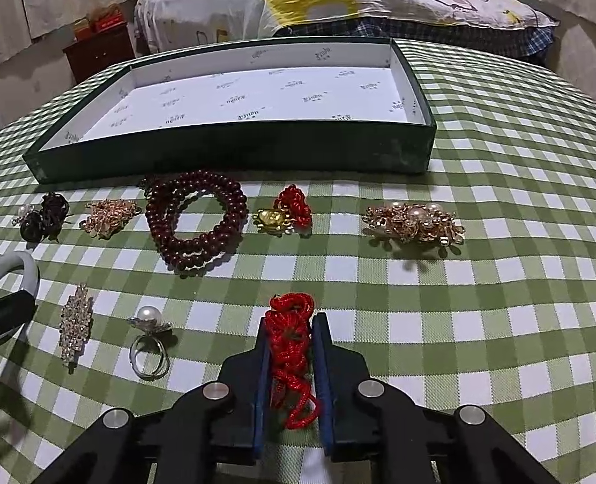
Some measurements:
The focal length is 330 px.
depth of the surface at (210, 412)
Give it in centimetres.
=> About 7.0 centimetres.
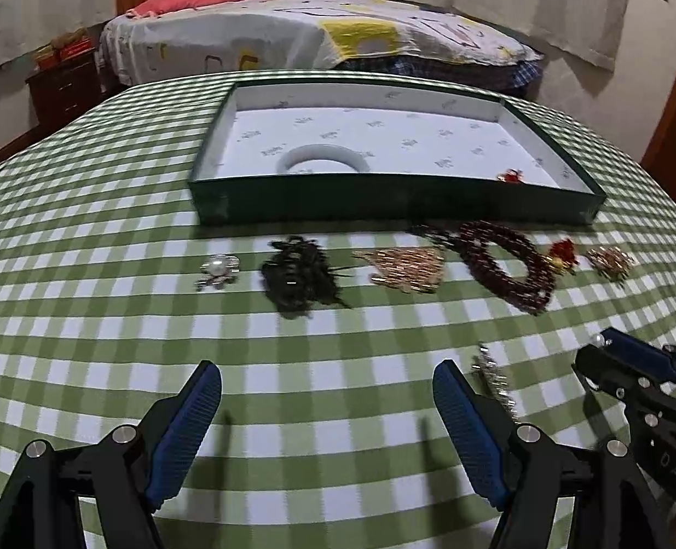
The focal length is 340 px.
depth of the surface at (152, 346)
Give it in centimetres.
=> About 14.5 centimetres.
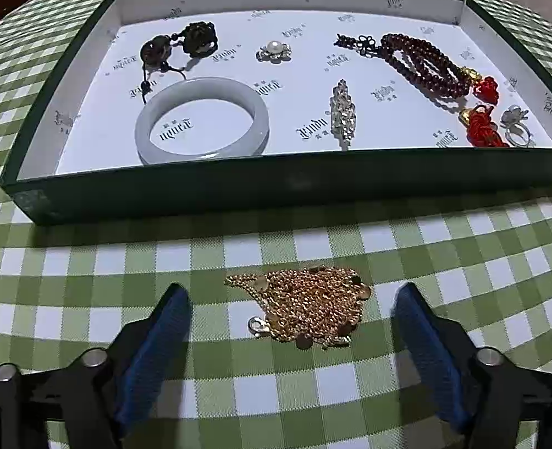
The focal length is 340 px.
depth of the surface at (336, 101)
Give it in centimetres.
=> About 17.0 centimetres.
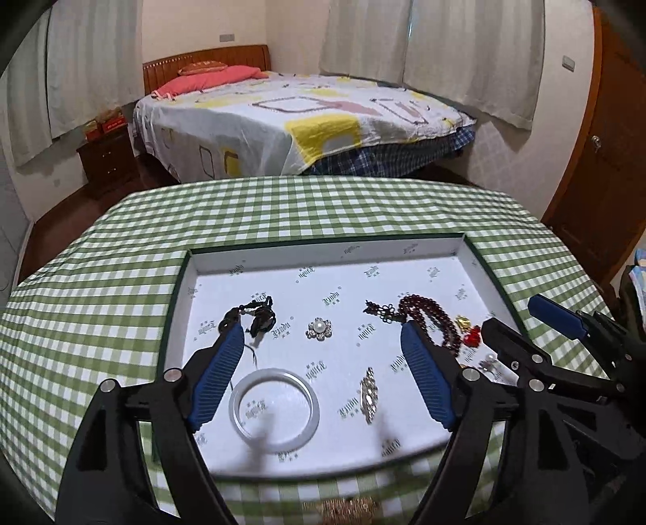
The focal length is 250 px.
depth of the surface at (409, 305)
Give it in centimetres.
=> About 23.2 centimetres.
